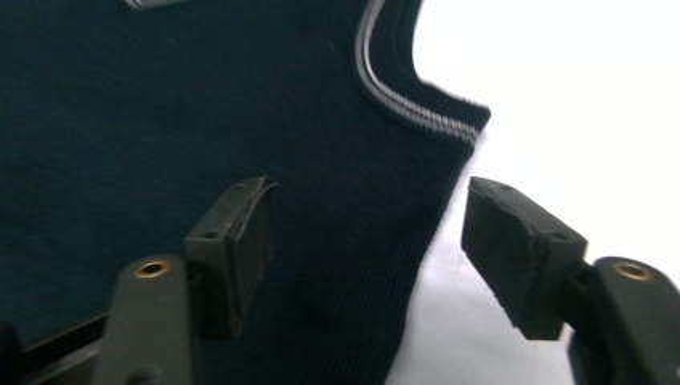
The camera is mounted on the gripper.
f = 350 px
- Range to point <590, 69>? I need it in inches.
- ~7 inches
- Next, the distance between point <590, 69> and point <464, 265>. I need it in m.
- ~0.13 meters
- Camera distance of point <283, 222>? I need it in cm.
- ~13 centimeters
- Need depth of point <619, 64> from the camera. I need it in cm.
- ~18 centimeters
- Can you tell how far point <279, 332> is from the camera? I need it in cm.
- ~10 centimeters
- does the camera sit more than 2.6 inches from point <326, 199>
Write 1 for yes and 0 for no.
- 1
